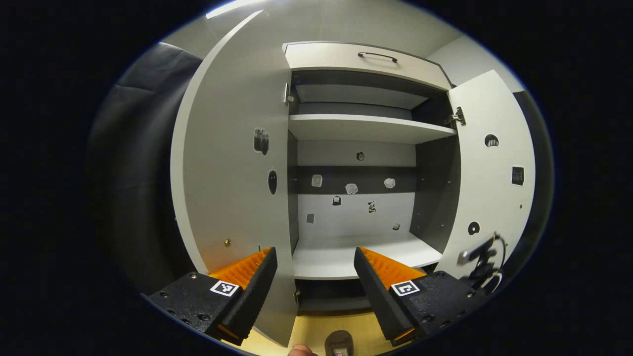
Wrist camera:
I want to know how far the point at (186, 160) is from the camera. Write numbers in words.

seven centimetres

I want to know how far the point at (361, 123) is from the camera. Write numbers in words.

thirty-five centimetres

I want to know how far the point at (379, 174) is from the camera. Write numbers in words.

fifty-seven centimetres

